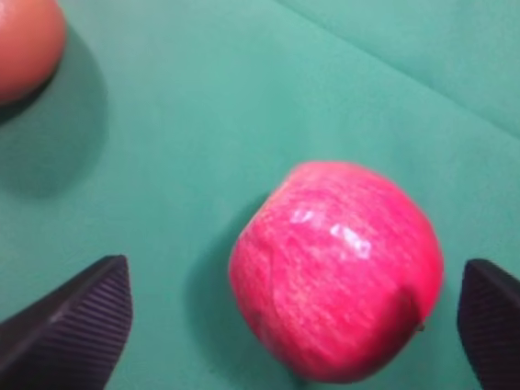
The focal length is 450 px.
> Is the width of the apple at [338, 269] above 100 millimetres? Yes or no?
No.
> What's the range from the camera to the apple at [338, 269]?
Roughly 14.3 centimetres.
